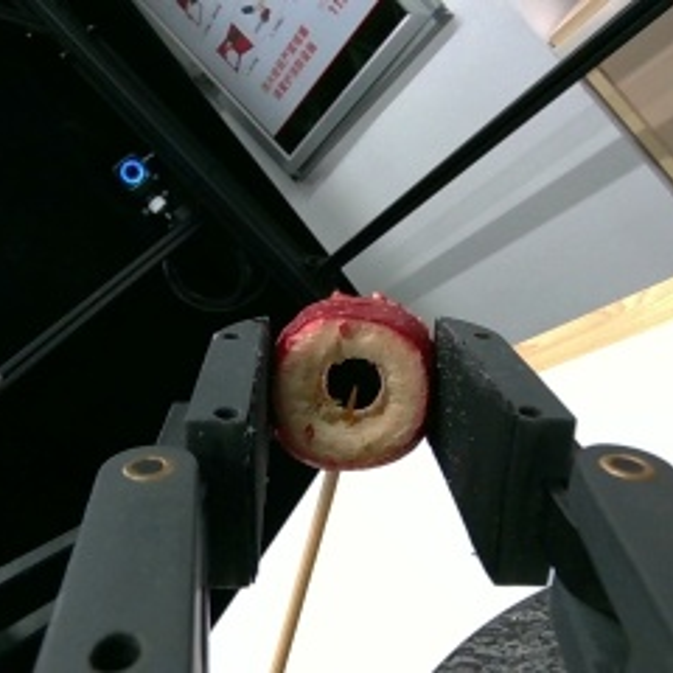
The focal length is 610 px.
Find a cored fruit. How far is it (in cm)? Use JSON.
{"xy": [351, 343], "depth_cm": 10.3}
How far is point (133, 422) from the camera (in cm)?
128.9
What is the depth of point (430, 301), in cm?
172.5
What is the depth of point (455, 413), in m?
0.094
